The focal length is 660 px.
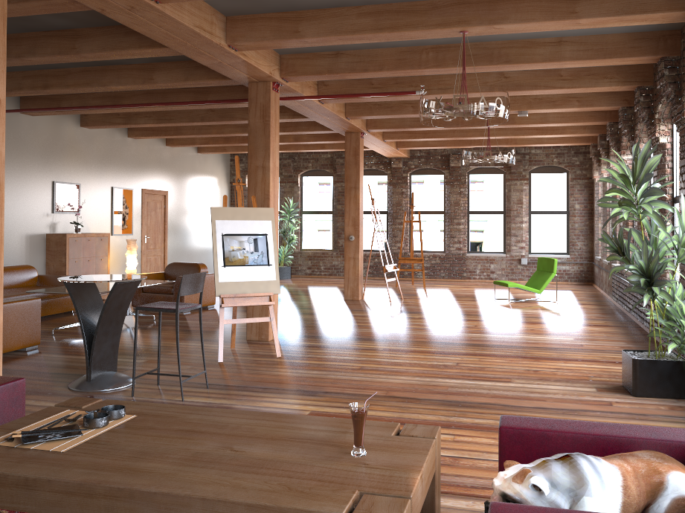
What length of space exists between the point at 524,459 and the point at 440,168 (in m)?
14.2

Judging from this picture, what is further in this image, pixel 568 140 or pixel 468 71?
pixel 568 140

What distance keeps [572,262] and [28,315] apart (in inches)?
482

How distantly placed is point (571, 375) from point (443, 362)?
4.05 ft

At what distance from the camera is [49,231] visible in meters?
11.2

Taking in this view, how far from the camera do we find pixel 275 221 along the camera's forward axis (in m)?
7.96

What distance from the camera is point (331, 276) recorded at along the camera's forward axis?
56.7 ft

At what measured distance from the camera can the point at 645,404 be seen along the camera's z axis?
514 centimetres

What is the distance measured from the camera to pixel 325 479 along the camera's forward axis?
7.21ft

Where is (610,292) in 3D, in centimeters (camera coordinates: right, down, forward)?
(510, 68, 1253)

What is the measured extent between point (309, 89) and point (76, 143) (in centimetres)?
526

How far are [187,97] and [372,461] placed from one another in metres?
8.23

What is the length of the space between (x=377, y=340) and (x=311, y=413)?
3.10m

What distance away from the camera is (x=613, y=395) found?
543 cm

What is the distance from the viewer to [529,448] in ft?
8.44

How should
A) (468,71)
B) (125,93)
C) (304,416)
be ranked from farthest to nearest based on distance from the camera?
(125,93), (468,71), (304,416)

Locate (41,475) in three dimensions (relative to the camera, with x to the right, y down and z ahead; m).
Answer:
(-0.99, 0.72, 2.23)

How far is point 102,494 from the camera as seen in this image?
216 cm

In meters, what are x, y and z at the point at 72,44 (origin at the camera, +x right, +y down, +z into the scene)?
(-2.78, -2.18, 6.72)

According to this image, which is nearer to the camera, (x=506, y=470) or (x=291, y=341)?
(x=506, y=470)

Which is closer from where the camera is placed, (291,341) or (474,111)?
(474,111)

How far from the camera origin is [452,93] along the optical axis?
215 inches

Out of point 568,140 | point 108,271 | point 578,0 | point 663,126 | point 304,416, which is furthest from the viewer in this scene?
point 568,140
